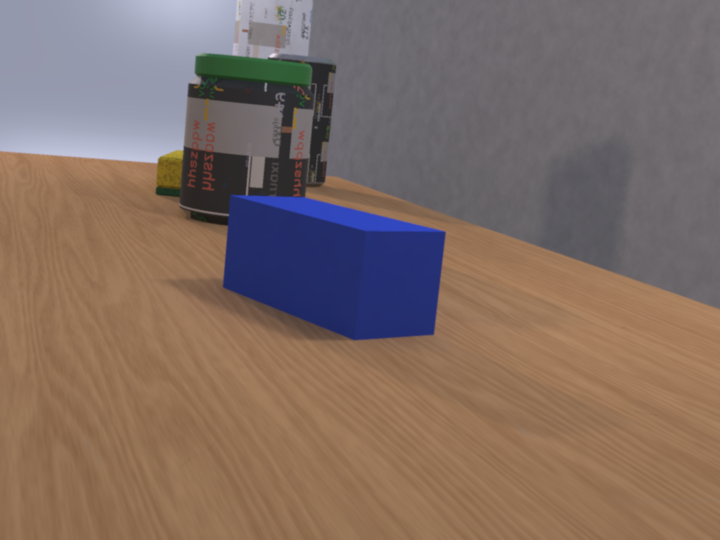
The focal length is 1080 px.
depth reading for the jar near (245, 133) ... 26.8 inches
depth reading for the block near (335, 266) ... 16.4 inches
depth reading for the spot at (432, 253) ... 16.7 inches
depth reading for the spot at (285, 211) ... 17.5 inches
